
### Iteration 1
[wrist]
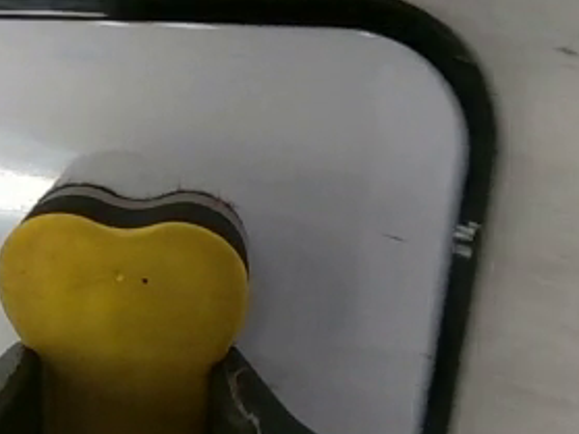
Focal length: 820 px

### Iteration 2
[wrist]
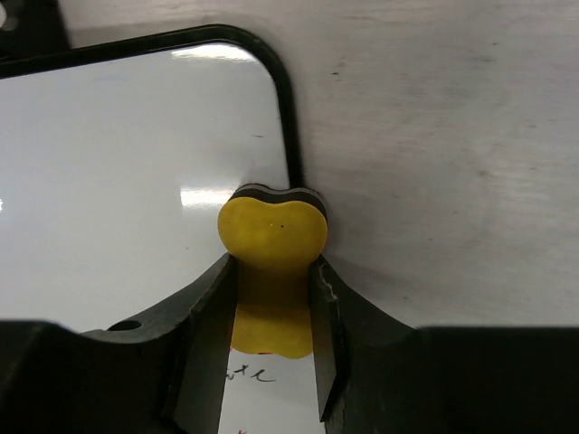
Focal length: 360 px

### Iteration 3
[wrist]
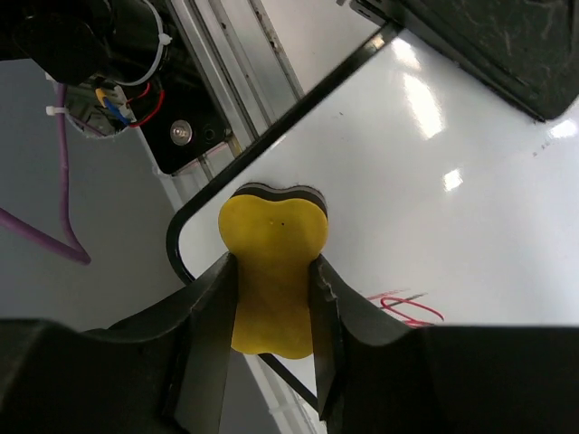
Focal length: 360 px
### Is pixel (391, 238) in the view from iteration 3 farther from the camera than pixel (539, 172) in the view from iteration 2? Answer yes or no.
Yes.

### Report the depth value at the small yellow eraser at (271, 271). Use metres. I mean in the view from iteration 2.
0.138

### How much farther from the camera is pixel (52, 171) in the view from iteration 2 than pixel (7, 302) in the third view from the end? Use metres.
0.072

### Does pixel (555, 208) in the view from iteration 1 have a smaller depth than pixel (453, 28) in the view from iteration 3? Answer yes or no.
No.

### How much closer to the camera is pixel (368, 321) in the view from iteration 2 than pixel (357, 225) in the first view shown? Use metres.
0.069

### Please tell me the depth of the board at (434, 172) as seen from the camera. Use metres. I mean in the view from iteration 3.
0.134

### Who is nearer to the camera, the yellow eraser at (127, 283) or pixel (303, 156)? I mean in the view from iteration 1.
yellow eraser at (127, 283)

